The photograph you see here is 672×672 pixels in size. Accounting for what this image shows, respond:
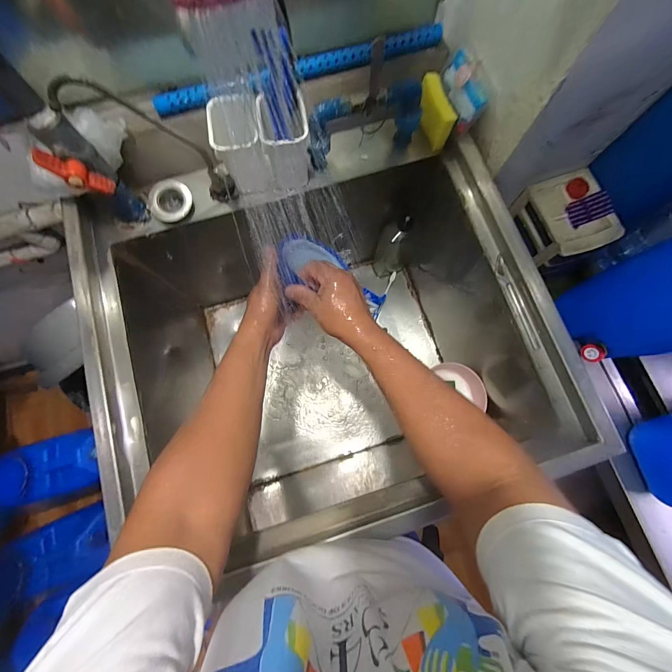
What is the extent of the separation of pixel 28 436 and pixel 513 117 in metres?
2.12

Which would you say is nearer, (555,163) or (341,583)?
(341,583)

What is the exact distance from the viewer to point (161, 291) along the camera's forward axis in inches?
28.74

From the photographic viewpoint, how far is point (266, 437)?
88.2 centimetres

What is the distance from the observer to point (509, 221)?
524 millimetres

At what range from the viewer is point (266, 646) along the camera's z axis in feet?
0.75

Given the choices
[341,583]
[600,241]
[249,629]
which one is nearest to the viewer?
[249,629]

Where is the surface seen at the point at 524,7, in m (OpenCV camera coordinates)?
(0.255, -0.445, 0.422)

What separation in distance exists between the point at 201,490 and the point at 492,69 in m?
0.72

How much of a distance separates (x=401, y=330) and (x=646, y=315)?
0.52 meters

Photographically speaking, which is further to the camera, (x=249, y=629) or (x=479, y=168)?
(x=479, y=168)

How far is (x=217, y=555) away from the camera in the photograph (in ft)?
0.92

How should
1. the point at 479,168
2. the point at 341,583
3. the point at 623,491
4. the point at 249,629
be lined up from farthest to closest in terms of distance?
the point at 623,491
the point at 479,168
the point at 341,583
the point at 249,629

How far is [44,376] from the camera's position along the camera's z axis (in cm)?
74.1

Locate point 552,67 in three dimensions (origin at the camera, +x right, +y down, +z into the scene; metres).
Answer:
(0.284, -0.352, 0.409)

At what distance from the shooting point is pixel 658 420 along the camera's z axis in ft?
2.24

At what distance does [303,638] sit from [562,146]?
771 mm

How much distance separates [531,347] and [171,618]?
0.55 meters

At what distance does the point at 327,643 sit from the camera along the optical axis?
0.848 ft

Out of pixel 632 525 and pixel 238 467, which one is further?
pixel 632 525

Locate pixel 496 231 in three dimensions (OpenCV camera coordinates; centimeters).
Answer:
(27.9, -18.3, 54.4)

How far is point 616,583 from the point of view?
19.7 cm

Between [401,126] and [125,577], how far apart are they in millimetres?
697
